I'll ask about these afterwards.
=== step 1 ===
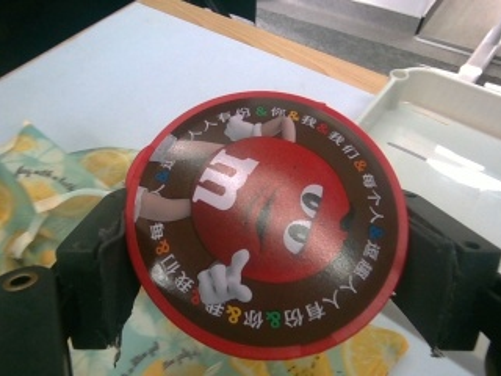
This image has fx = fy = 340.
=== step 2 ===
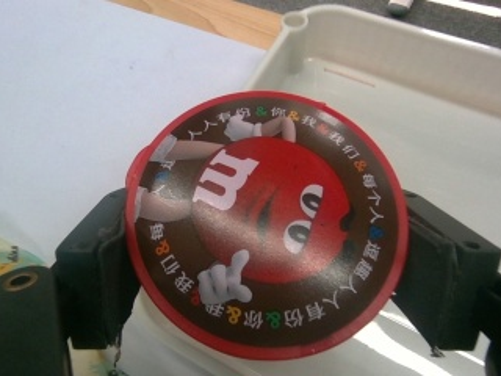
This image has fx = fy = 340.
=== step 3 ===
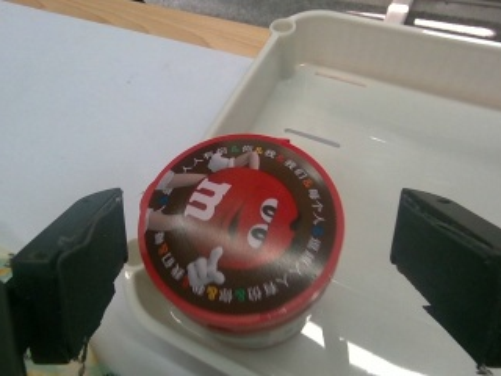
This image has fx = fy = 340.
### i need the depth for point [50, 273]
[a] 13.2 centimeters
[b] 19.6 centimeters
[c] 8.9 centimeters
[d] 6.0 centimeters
d

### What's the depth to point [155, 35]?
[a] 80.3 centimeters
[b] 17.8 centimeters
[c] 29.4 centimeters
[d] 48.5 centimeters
c

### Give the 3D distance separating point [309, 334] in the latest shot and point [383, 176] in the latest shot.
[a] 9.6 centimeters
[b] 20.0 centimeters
a

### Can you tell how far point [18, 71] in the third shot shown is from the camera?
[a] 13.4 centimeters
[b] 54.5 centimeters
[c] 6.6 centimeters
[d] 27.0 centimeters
d

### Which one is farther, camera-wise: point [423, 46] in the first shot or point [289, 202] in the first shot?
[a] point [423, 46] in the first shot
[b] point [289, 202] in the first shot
a

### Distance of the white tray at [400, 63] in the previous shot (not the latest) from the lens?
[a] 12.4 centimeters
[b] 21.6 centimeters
b

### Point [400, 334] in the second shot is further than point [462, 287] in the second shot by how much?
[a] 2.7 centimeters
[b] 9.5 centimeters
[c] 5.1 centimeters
b

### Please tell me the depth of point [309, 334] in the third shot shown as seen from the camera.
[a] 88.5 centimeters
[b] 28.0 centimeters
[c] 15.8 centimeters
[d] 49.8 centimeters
c

